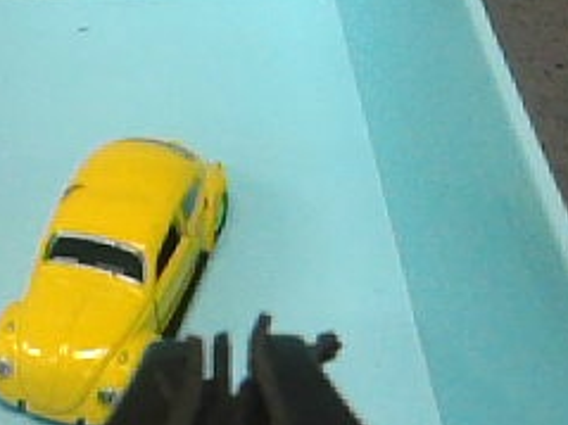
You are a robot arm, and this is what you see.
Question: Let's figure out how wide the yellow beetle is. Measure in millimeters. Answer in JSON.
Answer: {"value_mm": 46}

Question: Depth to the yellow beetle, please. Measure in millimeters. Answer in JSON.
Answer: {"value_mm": 331}

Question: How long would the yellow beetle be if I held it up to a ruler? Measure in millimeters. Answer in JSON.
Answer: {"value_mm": 90}

